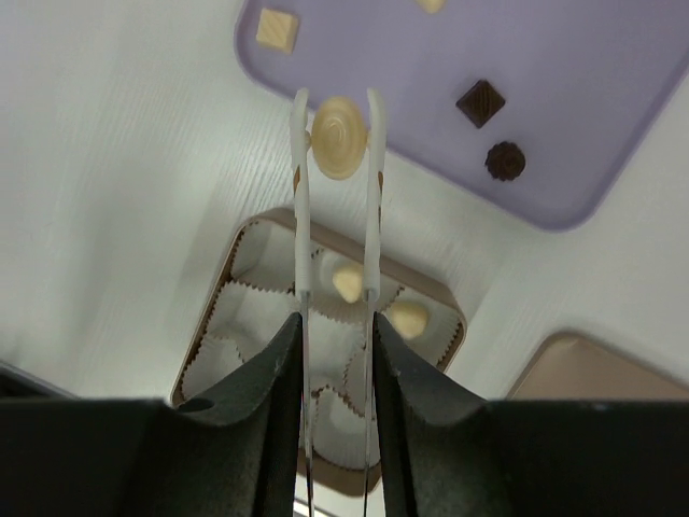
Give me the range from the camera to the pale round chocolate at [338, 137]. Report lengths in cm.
17.2 centimeters

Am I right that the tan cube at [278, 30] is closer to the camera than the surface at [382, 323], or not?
Nope

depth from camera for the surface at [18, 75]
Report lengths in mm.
342 millimeters

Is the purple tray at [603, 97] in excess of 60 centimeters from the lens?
Nope

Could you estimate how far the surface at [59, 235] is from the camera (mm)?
372 millimeters

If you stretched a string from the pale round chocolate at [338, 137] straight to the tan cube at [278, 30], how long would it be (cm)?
18.3 centimeters

